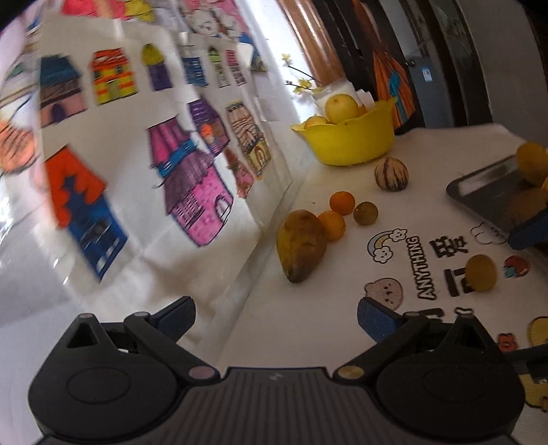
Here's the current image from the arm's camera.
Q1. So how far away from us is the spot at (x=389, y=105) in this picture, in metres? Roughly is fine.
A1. Around 0.37 metres.

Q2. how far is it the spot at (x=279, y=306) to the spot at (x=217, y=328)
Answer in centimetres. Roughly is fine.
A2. They're about 6 centimetres apart.

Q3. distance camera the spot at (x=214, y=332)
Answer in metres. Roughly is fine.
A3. That's 0.20 metres.

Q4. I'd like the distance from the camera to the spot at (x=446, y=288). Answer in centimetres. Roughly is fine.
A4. Roughly 16 centimetres.

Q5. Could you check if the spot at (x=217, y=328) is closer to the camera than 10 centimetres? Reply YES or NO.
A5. NO

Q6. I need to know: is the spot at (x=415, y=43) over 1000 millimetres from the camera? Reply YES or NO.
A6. YES

